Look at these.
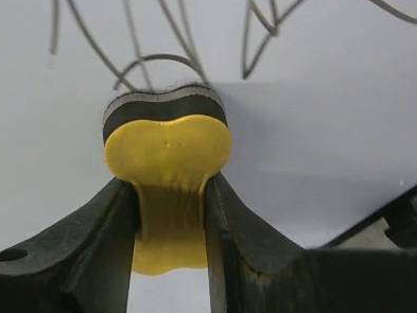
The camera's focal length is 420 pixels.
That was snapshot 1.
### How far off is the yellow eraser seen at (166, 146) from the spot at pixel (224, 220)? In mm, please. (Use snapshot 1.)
The spot at pixel (224, 220) and the yellow eraser seen at (166, 146) sit about 29 mm from each other.

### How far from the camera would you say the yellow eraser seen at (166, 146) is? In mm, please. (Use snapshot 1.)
Seen from the camera, the yellow eraser seen at (166, 146) lies at a depth of 116 mm.

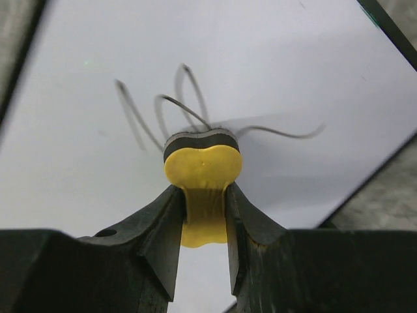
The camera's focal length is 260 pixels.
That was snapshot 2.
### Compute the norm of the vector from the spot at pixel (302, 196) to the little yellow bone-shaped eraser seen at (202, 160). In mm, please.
Straight-line distance, the spot at pixel (302, 196) to the little yellow bone-shaped eraser seen at (202, 160): 99 mm.

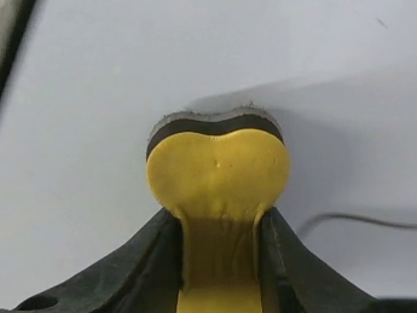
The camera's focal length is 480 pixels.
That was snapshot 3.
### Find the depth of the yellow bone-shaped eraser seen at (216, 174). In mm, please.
The range from the camera to the yellow bone-shaped eraser seen at (216, 174) is 121 mm.

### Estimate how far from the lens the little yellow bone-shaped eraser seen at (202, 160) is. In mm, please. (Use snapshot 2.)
The little yellow bone-shaped eraser seen at (202, 160) lies at roughly 116 mm from the camera.

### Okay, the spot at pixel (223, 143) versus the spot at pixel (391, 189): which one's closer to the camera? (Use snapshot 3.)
Out of the spot at pixel (223, 143) and the spot at pixel (391, 189), closest to the camera is the spot at pixel (223, 143).

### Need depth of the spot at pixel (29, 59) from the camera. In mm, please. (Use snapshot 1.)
From the lens, the spot at pixel (29, 59) is about 114 mm away.

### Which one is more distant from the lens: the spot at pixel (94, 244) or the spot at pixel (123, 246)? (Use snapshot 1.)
Between the spot at pixel (94, 244) and the spot at pixel (123, 246), the more distant from the lens is the spot at pixel (123, 246).

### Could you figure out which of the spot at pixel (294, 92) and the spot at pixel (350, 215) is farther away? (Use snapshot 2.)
Given the spot at pixel (294, 92) and the spot at pixel (350, 215), the farther one from the lens is the spot at pixel (350, 215).

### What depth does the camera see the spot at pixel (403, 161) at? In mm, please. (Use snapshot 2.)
The depth of the spot at pixel (403, 161) is 184 mm.

